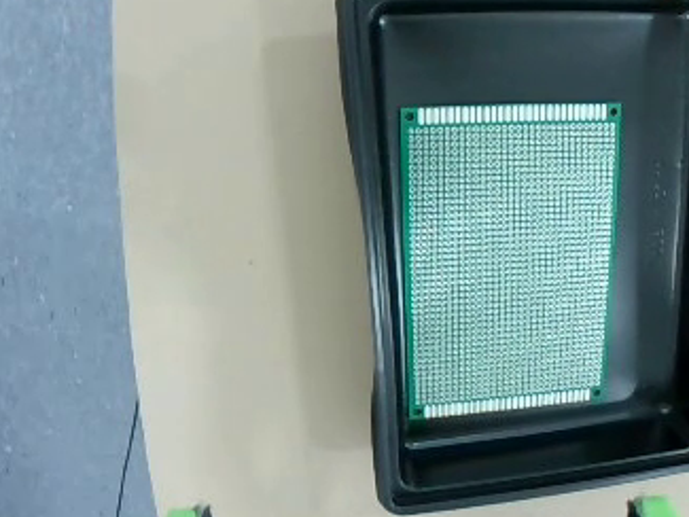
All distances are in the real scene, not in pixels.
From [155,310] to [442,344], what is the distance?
4.19 inches

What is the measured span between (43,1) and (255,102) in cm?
94.6

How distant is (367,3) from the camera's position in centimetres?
21.5

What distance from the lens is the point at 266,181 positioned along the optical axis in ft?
0.860

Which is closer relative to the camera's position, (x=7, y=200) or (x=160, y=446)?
(x=160, y=446)

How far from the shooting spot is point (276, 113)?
0.255m

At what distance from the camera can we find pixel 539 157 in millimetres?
259

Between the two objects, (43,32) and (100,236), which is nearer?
(43,32)

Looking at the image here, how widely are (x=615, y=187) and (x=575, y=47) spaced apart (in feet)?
0.178

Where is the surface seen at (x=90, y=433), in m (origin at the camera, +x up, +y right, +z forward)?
(-0.297, -0.445, 1.254)

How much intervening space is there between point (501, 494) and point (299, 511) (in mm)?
85

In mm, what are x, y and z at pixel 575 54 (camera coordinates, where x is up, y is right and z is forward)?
(70, 78, 246)

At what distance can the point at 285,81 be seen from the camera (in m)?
0.252

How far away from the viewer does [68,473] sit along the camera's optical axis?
1.280 metres

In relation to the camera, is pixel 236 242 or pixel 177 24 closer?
pixel 177 24

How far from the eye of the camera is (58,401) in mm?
1234

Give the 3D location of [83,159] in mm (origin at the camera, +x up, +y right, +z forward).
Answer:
(150, -397, 1110)

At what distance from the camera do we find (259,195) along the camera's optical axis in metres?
0.264

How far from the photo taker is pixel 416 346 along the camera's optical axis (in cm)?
28.0

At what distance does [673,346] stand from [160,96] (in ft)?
0.706

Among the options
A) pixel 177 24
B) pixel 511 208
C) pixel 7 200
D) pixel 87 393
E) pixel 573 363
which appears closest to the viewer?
pixel 177 24

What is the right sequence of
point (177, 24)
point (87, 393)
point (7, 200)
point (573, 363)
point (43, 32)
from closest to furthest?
point (177, 24) < point (573, 363) < point (43, 32) < point (7, 200) < point (87, 393)

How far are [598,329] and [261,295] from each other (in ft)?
0.423
